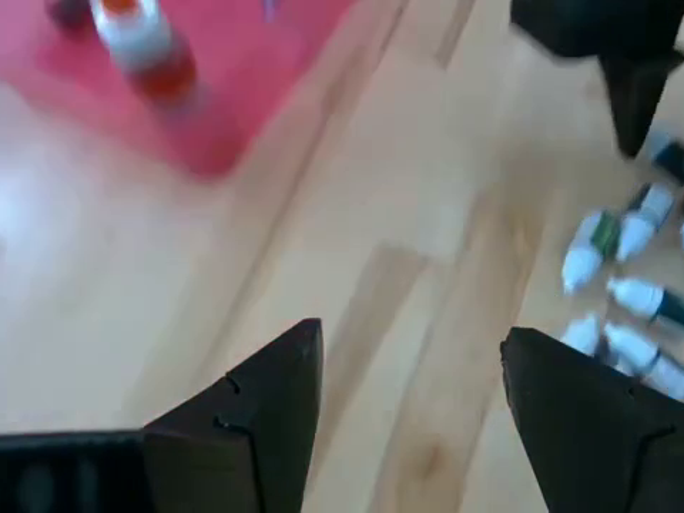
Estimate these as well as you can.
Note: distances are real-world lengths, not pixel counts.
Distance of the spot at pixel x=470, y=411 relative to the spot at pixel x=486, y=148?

Somewhere around 153 millimetres.

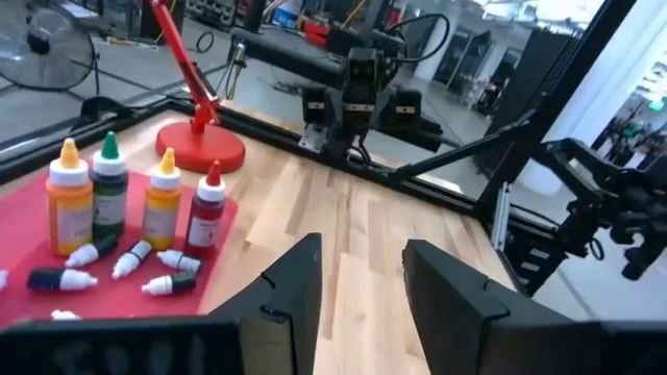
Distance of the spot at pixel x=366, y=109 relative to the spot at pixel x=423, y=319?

Somewhere around 470 millimetres.

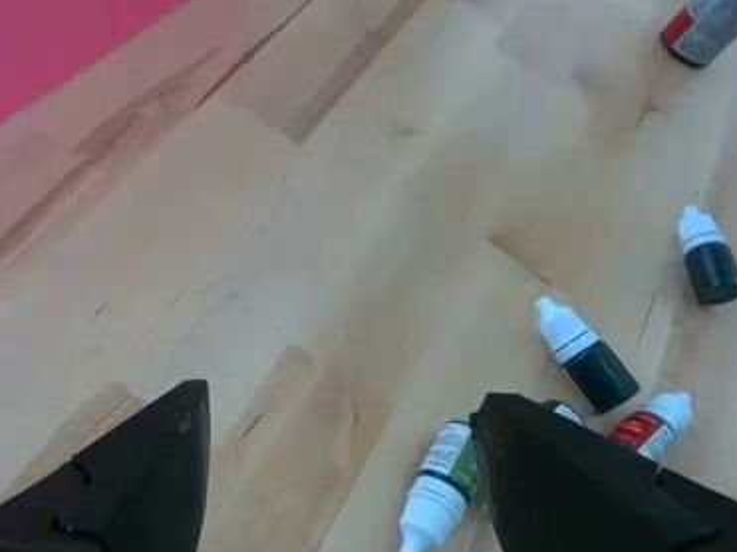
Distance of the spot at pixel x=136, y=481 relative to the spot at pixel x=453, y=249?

Somewhere around 220 millimetres.

